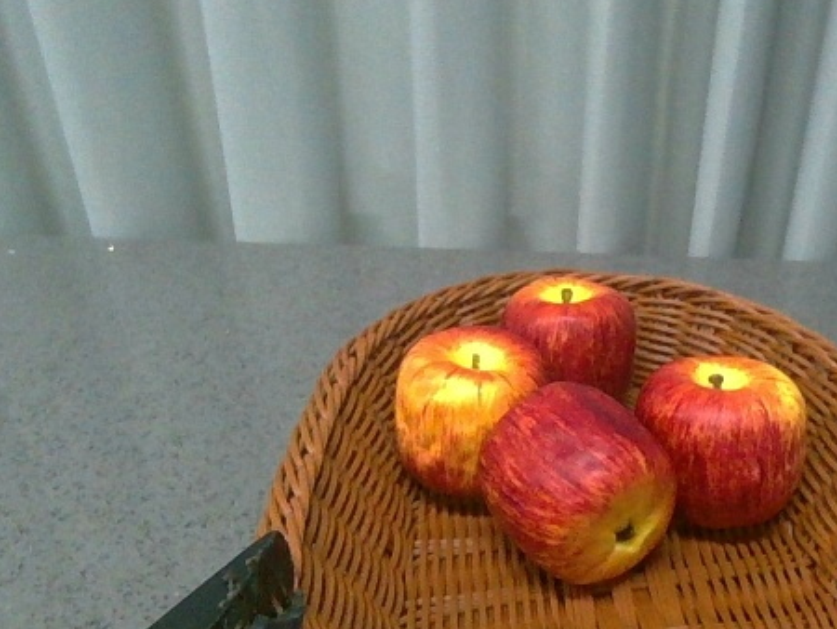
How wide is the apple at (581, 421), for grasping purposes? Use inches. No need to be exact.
Roughly 3in.

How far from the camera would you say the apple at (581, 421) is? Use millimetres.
Depth: 269mm.

